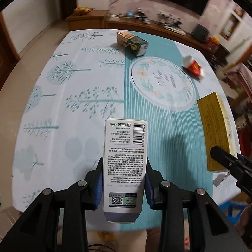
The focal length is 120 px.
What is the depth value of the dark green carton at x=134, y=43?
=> ~0.280 m
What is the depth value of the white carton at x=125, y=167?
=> ~0.084 m
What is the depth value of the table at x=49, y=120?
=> ~0.210 m
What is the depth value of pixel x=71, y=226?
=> ~0.037 m
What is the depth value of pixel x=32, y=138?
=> ~0.189 m
